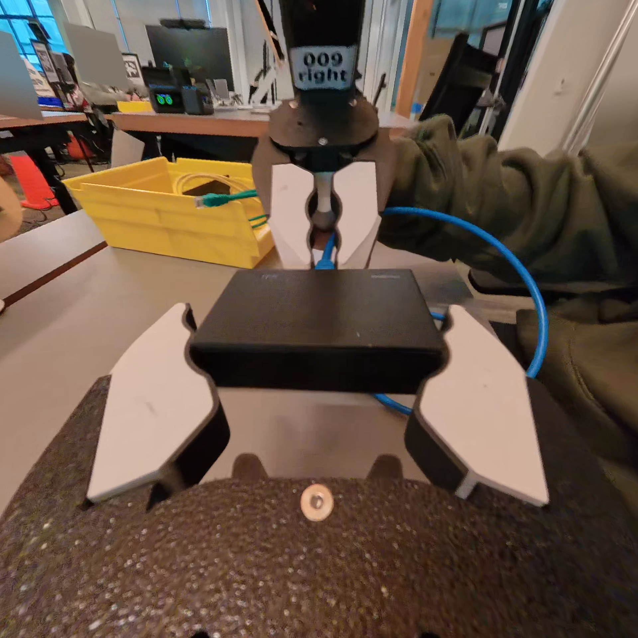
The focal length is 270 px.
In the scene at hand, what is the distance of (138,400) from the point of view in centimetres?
7.2

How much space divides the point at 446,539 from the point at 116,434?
7.3 cm

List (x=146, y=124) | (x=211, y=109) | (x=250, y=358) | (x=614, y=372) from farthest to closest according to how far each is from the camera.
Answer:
(x=211, y=109), (x=146, y=124), (x=614, y=372), (x=250, y=358)

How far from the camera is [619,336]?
241 mm

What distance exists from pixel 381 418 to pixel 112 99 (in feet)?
13.322

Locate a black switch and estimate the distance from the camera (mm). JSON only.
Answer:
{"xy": [317, 310], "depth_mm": 100}

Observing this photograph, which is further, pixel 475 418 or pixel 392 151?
pixel 392 151

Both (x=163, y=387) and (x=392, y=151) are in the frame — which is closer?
(x=163, y=387)

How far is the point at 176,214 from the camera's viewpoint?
36.8cm

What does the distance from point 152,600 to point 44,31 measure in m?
7.660

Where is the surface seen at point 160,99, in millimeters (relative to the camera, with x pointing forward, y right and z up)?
(664, -394, 545)

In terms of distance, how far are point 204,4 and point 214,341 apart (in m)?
7.449

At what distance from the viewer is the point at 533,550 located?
0.046 m

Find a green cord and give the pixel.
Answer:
[215,200]

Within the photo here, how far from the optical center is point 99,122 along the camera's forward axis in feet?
9.879

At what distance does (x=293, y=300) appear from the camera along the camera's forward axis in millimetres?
105

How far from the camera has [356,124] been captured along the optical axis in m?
0.175

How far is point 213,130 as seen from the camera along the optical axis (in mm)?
623

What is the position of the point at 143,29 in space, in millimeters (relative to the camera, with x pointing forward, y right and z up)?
(4863, -3197, 5267)

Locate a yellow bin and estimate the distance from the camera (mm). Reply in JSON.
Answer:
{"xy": [155, 221], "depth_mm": 387}
